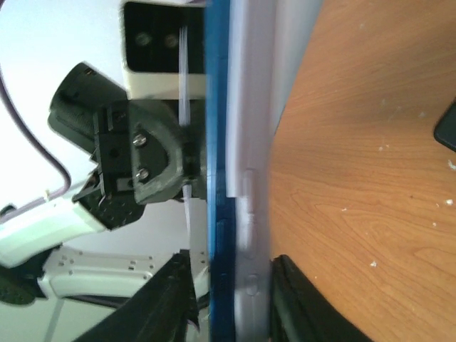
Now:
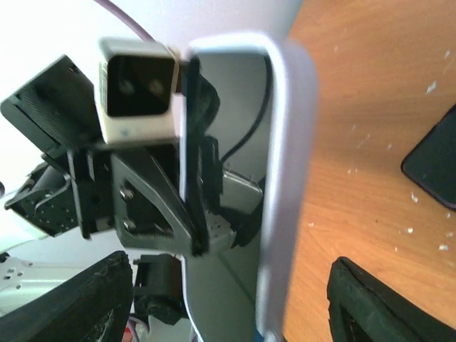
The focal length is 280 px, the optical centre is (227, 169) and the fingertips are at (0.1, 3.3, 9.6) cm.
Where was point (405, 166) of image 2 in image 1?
[438, 133]
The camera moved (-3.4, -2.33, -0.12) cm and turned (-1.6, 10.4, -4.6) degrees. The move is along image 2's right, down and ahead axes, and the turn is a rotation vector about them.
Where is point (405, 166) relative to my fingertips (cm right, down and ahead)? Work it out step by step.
In image 1: (438, 133)
Lens distortion: small
With the camera's turn undone = (438, 133) rotated by (1.6, -10.4, 4.6) degrees = (370, 143)
Parallax in x = 370 − 405 = -35 px
Pixels from centre = 370 − 227 = 143 px
Depth = (focal length × move right − pixels from centre × move ahead) / parallax = (280 × (-3.4) − 143 × (-0.12)) / (-35) = (-952 − (-17.16)) / (-35) = -934.84 / (-35) = 26.7 cm
Right of the camera = (x − centre x) × depth / focal length = (405 − 227) × 26.7 / 280 = 17.0 cm
Down from the camera = (y − centre y) × depth / focal length = (166 − 169) × 26.7 / 280 = -0.3 cm
From the fingertips = (right, down, depth) − fingertips = (17.0, -0.3, 26.7) − (0.1, 3.3, 9.6) = (16.9, -3.6, 17.1) cm
Is that point where the fingertips would close? no
